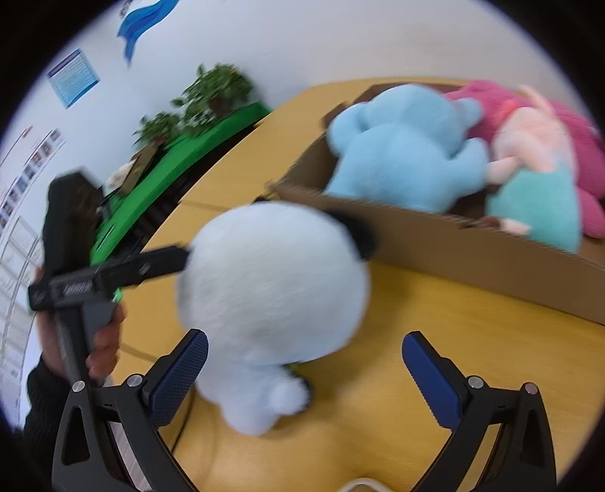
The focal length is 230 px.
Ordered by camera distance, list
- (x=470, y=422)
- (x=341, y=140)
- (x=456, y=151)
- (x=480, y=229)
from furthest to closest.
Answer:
(x=341, y=140) > (x=456, y=151) > (x=480, y=229) > (x=470, y=422)

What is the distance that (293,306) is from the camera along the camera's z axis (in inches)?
5.25

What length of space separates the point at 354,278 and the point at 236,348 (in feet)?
0.29

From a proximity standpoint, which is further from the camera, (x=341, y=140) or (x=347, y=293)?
(x=341, y=140)

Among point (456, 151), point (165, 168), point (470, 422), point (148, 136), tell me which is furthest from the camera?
point (148, 136)

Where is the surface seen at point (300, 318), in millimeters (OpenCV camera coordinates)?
(-2, 34, 135)

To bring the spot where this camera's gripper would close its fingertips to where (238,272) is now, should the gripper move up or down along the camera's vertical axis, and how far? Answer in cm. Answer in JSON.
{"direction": "up", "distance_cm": 3.0}

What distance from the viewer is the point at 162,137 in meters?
1.46

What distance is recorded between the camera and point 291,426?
15.5 centimetres

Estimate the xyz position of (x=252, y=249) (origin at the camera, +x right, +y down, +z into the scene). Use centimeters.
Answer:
(-3.2, -0.8, 13.9)

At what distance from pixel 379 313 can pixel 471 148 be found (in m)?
0.18

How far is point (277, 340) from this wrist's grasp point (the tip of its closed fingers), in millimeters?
21

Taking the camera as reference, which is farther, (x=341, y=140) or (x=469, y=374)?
(x=341, y=140)

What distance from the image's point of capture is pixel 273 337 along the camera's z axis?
5.29 inches

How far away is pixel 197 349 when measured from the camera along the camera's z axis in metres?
0.09

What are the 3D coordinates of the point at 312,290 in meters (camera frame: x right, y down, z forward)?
(0.005, 0.017, 0.136)

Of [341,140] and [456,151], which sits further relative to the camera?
[341,140]

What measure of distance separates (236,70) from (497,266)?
137.1 cm

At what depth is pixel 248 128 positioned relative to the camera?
3.573ft

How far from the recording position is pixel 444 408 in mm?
59

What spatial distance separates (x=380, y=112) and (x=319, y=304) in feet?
0.61

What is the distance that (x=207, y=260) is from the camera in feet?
0.48

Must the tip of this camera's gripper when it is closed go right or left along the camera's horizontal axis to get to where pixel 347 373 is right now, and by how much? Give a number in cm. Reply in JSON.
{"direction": "right", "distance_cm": 3.4}

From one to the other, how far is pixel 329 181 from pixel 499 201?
0.21 metres

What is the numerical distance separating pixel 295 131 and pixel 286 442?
564 mm

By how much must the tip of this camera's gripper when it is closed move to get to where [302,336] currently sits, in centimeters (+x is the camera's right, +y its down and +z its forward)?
(-0.2, 1.0, 0.8)

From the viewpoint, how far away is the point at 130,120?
1.38m
